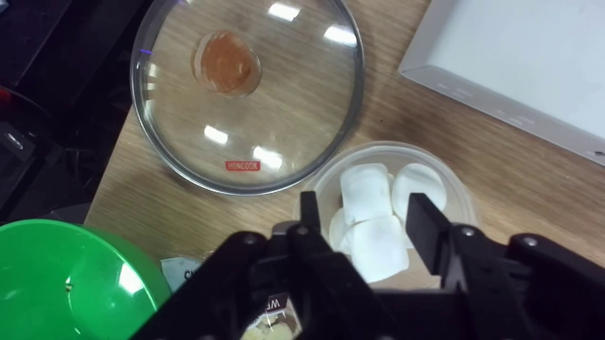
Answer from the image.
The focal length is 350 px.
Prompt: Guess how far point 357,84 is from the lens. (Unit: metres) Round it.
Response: I'd estimate 0.24 metres.

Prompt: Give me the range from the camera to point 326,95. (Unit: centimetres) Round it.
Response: It's about 25 centimetres away.

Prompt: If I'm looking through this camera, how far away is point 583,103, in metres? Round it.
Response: About 0.18 metres from the camera.

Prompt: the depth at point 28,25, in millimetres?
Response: That's 288 millimetres.

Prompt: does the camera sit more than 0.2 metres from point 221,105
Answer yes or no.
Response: yes

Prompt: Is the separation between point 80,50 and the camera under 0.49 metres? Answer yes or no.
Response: yes

